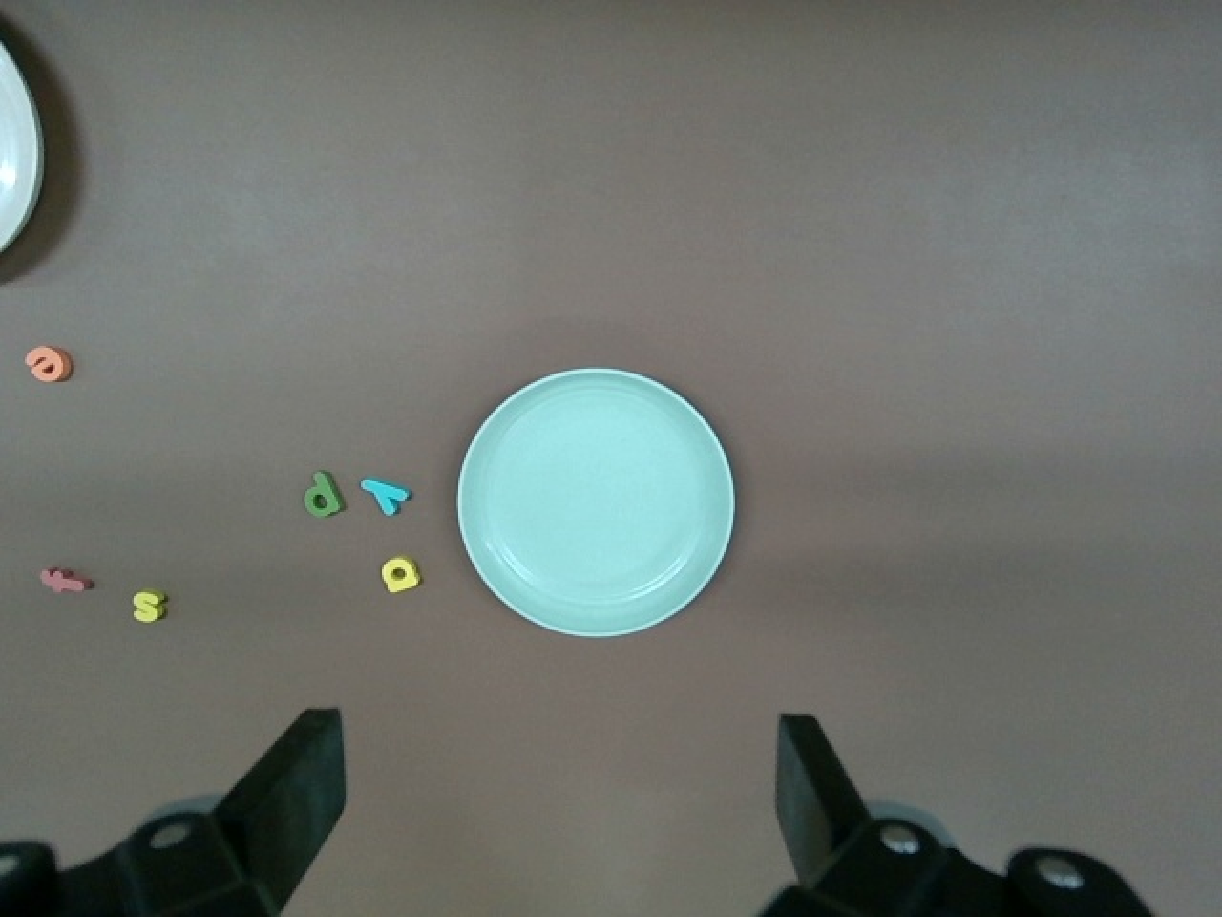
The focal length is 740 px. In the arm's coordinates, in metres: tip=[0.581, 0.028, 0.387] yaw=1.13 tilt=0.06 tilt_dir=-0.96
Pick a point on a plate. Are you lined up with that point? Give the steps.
Plate: at (596, 486)
Spot straight below the gripper: (611, 455)
Offset right in the image ≈ -0.011 m
Offset up in the image ≈ -0.023 m
Image right, in the arm's axes = (cos(yaw), sin(yaw)) = (cos(1.13), sin(1.13)) = (0.427, 0.904)
Image up, in the arm's axes = (-sin(yaw), cos(yaw)) = (-0.904, 0.427)
Move = offset right × image right + offset up × image up = -0.011 × (0.427, 0.904) + (-0.023) × (-0.904, 0.427) = (0.016, -0.020) m
Goal = tip + move = (0.581, 0.028) + (0.016, -0.020) = (0.597, 0.008) m
Distance to move = √(0.016² + (-0.020)²) = 0.026 m
Lined up (within 0.02 m)? 0.026 ≥ 0.02, so no
